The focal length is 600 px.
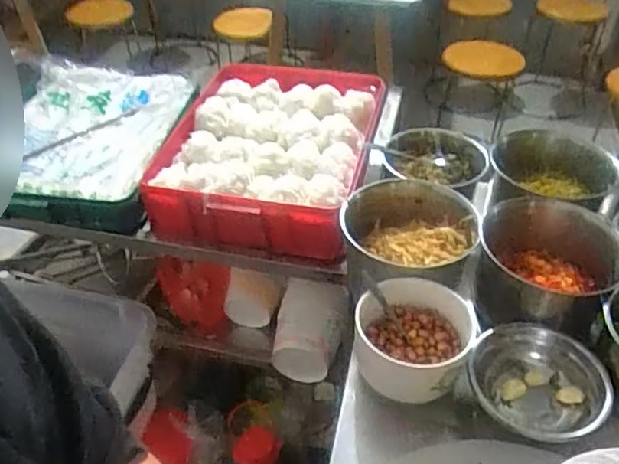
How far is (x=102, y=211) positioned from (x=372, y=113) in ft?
1.792

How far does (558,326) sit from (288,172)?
1.715 feet

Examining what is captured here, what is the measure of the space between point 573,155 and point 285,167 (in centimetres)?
47.5

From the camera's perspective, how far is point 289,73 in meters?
1.337

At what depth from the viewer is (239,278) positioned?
124.7cm

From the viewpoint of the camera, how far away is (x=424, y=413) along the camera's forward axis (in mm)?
725

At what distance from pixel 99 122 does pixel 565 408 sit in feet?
3.354

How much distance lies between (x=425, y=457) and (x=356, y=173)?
52.8cm

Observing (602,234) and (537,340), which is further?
(602,234)

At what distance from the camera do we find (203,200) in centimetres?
100.0

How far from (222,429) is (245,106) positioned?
0.685 metres

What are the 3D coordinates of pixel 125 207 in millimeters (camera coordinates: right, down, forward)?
(-321, -43, 1043)

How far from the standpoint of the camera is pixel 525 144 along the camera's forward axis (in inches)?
39.29

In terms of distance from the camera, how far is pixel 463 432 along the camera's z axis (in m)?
0.702

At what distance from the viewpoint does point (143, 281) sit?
4.376 feet

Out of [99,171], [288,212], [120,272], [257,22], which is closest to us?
[288,212]

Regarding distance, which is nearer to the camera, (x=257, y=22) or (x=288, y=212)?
(x=288, y=212)

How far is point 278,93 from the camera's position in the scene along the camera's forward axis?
132.4 centimetres

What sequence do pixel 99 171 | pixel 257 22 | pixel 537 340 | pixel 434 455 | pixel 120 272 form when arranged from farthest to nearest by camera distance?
pixel 257 22 > pixel 120 272 > pixel 99 171 > pixel 537 340 > pixel 434 455

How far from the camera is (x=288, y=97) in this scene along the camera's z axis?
1.325 metres

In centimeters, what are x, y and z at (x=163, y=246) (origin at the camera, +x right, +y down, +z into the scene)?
(-26.6, 2.7, 109.0)

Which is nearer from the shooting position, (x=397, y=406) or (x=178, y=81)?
(x=397, y=406)

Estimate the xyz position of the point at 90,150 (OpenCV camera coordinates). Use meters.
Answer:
(-0.429, -0.160, 1.173)
